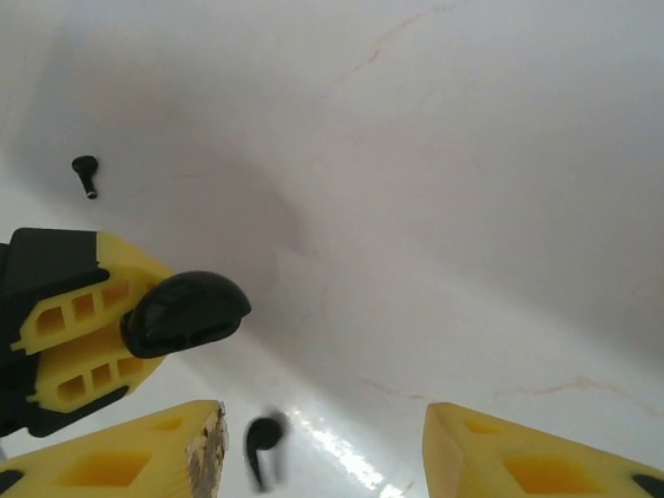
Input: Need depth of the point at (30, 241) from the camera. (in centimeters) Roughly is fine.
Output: about 17 centimetres
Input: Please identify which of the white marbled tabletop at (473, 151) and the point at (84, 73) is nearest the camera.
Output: the white marbled tabletop at (473, 151)
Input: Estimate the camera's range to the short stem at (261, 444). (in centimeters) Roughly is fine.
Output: about 22 centimetres
